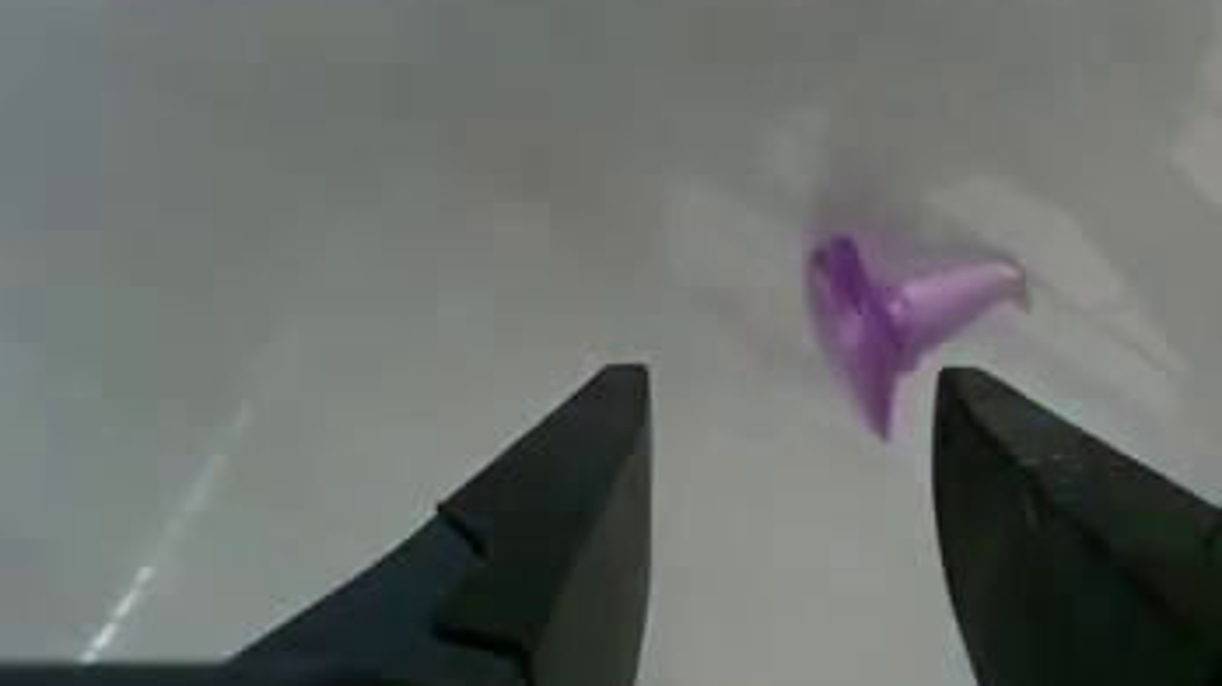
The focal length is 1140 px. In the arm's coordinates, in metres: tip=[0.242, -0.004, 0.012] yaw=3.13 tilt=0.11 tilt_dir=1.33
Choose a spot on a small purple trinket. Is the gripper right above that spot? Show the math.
Small purple trinket: at (894, 309)
Spot straight below the gripper: (807, 343)
Gap right in the image ≈ 0.009 m
Gap up in the image ≈ 0.004 m
Image right, in the arm's axes = (cos(yaw), sin(yaw)) = (cos(3.13), sin(3.13)) = (-1.000, 0.012)
Image up, in the arm's axes = (-sin(yaw), cos(yaw)) = (-0.012, -1.000)
Move = gap right * image right + gap up * image up = 0.009 * (-1.000, 0.012) + 0.004 * (-0.012, -1.000) = (-0.009, -0.004) m
Target = tip + move = (0.242, -0.004) + (-0.009, -0.004) = (0.233, -0.008) m
Distance to move = sqrt((-0.009)^2 + (-0.004)^2) = 0.010 m
Lined up (within 0.02 m)? 0.010 < 0.02, so yes
